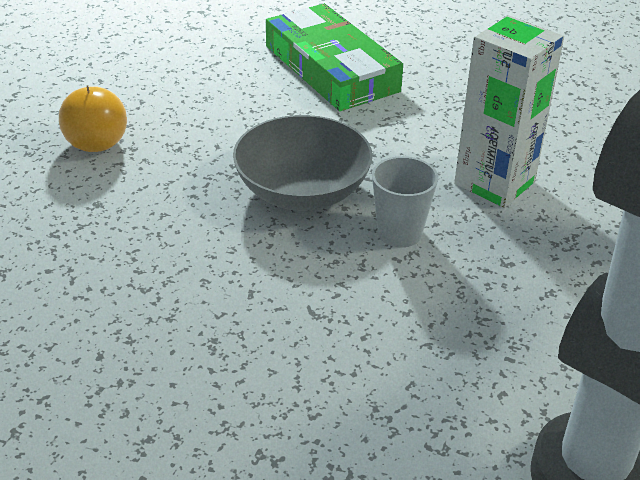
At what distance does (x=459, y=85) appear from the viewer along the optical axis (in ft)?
4.338

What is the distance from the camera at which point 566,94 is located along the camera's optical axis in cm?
130.8

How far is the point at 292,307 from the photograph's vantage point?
0.982m

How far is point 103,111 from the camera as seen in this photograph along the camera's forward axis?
1.141 meters

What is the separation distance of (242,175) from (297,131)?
132 millimetres

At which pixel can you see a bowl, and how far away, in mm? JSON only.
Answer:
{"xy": [302, 161], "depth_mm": 1166}

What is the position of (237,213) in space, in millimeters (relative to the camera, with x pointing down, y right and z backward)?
(-31, -95, -1099)

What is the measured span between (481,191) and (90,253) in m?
0.456

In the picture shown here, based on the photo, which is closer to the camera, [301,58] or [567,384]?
[567,384]

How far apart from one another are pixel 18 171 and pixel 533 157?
24.31 inches

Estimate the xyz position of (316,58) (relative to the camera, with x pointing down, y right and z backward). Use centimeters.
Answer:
(-24.5, -0.5, -128.2)

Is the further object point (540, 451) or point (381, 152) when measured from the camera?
point (381, 152)

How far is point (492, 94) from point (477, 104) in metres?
0.026

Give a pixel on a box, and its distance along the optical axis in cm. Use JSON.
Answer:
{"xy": [334, 56], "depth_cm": 128.7}

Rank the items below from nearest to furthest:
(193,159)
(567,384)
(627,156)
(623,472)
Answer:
1. (627,156)
2. (623,472)
3. (567,384)
4. (193,159)

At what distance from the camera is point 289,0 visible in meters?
1.511

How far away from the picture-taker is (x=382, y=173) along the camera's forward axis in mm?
1049

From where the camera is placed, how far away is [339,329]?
0.959 metres

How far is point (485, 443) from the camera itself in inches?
33.61
